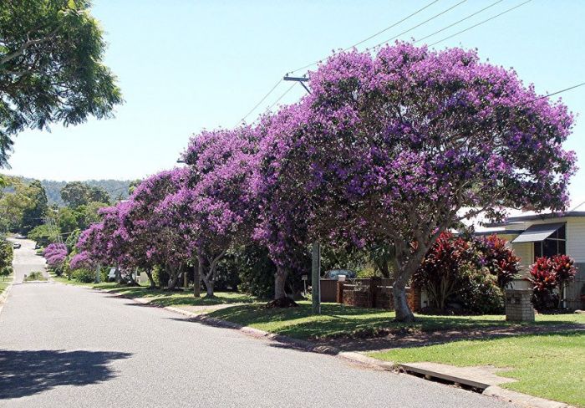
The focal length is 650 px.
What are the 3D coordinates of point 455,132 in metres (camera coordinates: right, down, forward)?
(4.28, -1.88, 17.05)

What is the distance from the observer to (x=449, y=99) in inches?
642

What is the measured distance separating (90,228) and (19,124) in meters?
50.9

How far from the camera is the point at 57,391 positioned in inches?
384

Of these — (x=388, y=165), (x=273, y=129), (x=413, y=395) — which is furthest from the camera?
(x=273, y=129)

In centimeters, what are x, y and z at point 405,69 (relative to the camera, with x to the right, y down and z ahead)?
(293, -347, 1675)

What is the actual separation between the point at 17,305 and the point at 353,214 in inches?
937

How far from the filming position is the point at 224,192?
27.4 meters

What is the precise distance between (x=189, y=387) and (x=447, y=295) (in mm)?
15054

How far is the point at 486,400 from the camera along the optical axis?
938 centimetres

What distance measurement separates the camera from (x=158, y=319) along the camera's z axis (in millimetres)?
25109

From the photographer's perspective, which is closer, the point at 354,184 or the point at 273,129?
the point at 354,184

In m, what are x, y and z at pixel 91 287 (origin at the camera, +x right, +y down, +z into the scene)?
(-23.20, 9.60, 74.69)

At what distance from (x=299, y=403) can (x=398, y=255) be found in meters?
11.8

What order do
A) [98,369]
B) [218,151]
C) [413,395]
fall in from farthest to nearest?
[218,151] > [98,369] > [413,395]

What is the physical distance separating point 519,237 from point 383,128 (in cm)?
1202

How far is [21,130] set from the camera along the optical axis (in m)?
16.2

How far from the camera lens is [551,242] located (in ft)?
85.7

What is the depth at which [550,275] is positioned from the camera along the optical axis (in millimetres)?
22328

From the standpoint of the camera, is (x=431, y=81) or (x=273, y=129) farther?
(x=273, y=129)

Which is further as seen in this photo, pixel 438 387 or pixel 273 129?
pixel 273 129

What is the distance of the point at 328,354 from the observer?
15.3 meters

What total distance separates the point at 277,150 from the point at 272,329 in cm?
590
